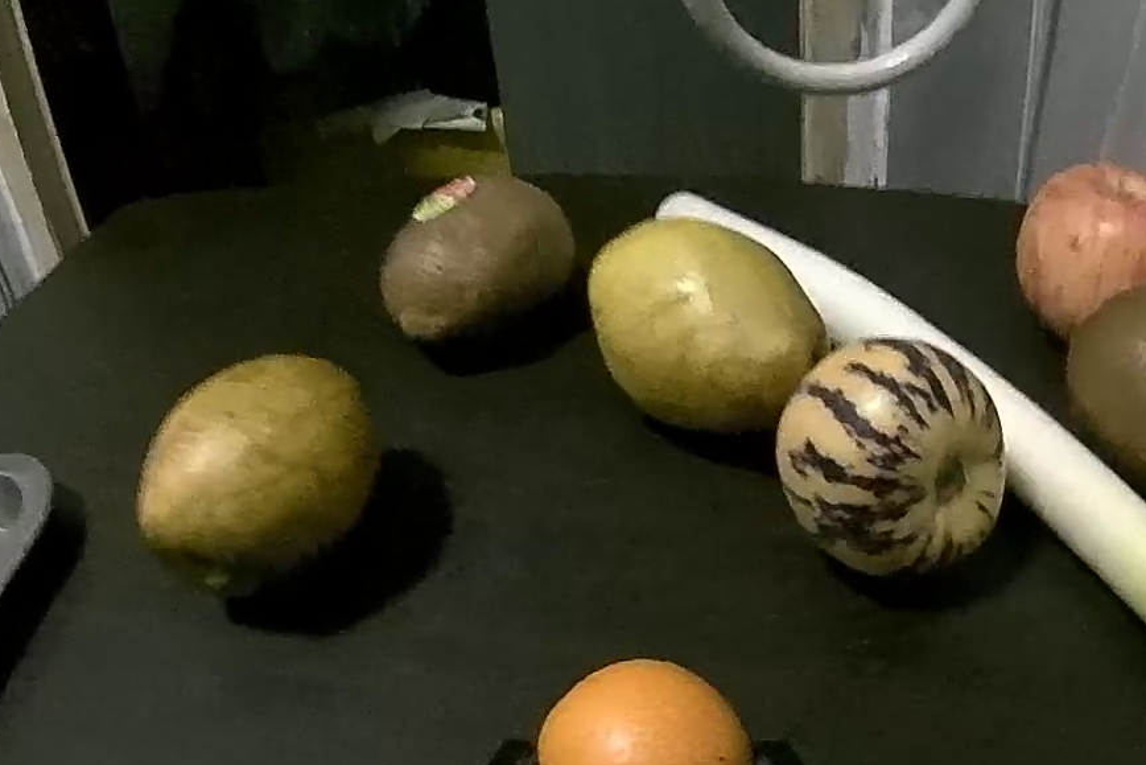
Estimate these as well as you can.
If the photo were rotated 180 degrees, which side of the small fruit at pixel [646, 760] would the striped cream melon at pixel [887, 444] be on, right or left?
left
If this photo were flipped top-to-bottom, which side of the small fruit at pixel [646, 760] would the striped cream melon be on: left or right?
right
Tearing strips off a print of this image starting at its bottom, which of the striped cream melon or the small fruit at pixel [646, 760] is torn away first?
the small fruit
